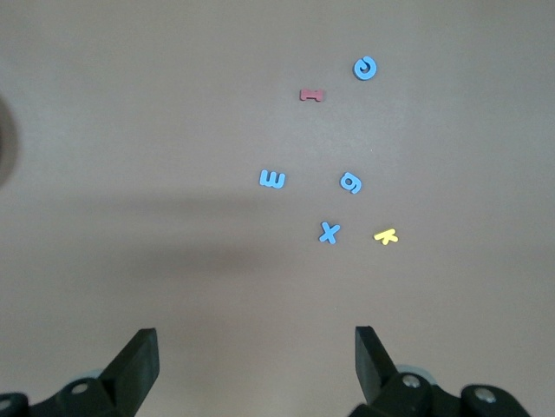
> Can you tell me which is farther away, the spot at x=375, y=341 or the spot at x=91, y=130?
The spot at x=91, y=130 is farther.
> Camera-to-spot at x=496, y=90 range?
Approximately 0.509 m.
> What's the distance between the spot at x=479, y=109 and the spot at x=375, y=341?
Approximately 0.512 m.
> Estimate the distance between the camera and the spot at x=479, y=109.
Estimated at 0.514 m.
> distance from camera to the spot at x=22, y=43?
Looks like 0.505 m.
